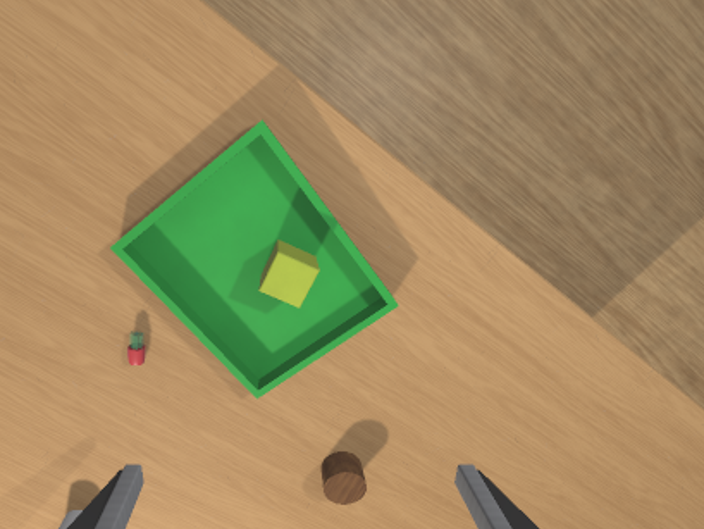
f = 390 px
Measured in 3D, the distance from the tray at x=231, y=259 to the cube at x=288, y=274 is 0.065 m.
The spot at pixel x=451, y=504 sits 0.504 m from the camera.
The direct distance between the plug at x=136, y=348 and the cylinder at x=343, y=478 works out to 0.260 m.
From the viewpoint, the cylinder at x=343, y=478 is farther than the plug at x=136, y=348 by approximately 0.075 m.
The distance from the camera to the tray at x=231, y=259 is 0.349 m.
